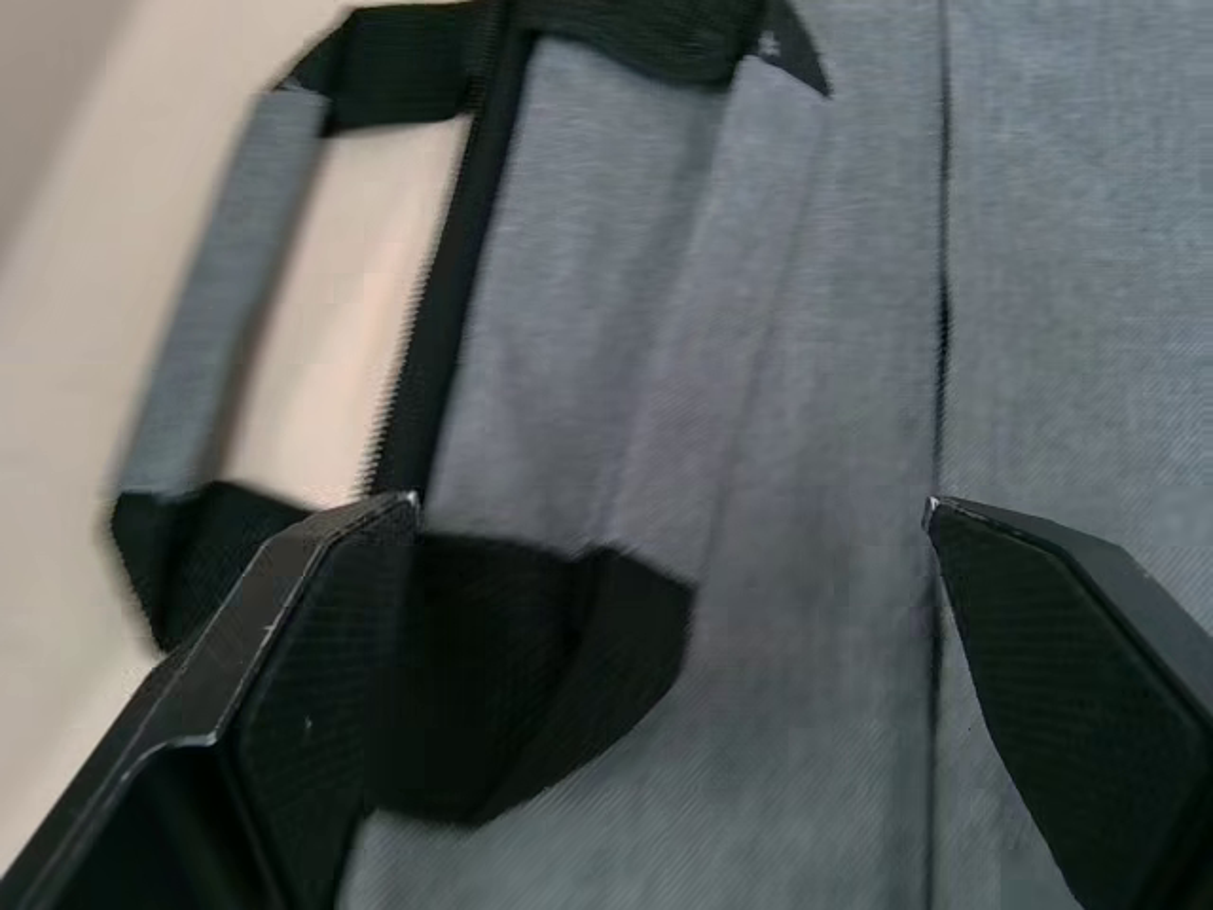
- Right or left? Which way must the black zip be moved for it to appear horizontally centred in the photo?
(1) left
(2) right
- (2)
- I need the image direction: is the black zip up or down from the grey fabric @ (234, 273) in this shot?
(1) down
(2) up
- (1)
